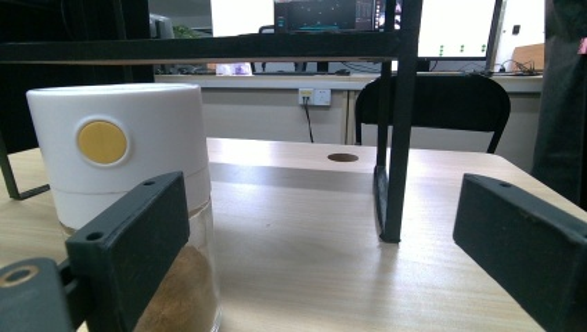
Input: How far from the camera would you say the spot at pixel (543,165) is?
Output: 119.2 cm or so.
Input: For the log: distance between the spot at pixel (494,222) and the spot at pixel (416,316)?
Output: About 14.6 cm.
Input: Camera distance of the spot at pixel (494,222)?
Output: The camera is 8.1 cm from the spot at pixel (494,222).
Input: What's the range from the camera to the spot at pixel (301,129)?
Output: Looks like 171.0 cm.
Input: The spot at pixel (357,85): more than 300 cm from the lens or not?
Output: No
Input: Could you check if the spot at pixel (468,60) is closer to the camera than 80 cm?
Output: No
